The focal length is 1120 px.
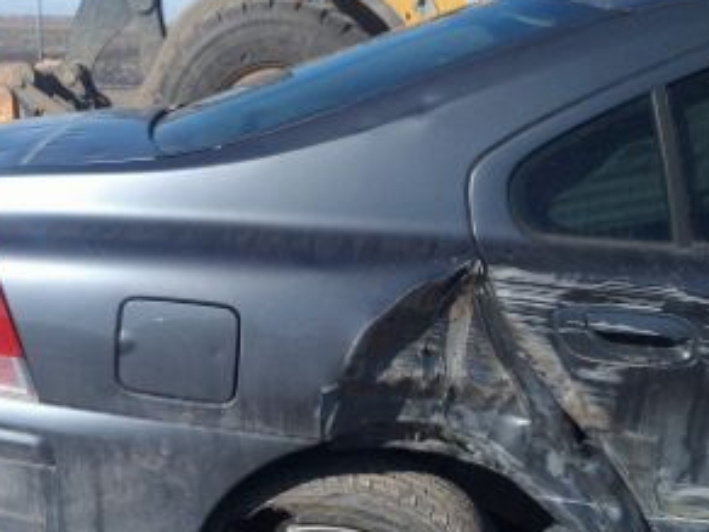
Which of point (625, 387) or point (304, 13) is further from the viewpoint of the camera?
point (304, 13)

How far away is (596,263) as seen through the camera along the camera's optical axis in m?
2.37

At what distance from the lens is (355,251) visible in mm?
2350

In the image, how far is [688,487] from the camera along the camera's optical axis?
2400 mm

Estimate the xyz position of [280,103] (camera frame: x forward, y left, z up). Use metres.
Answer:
(2.79, 0.19, 0.40)

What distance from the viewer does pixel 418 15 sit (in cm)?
808

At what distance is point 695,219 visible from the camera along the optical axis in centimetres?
242

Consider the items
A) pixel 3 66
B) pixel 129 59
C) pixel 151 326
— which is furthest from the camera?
pixel 129 59

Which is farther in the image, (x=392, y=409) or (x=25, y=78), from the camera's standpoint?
(x=25, y=78)

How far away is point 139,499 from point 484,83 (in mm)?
1170

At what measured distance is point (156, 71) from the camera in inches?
290

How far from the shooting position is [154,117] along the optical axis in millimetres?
3155

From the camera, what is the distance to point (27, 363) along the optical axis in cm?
240

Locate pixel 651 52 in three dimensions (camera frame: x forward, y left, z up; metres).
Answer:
(2.48, -0.62, 0.45)

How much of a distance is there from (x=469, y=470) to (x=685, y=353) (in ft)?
1.71

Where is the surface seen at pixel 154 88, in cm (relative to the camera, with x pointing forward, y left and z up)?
(742, 133, 118)

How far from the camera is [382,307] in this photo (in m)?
2.33

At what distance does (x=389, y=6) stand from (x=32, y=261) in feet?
18.5

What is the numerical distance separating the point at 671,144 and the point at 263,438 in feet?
3.46

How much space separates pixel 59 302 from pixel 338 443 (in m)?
0.67

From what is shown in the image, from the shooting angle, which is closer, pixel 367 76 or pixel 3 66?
pixel 367 76

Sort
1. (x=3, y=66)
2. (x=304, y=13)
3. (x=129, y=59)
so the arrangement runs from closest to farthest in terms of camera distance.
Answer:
(x=304, y=13), (x=3, y=66), (x=129, y=59)

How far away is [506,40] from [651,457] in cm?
98
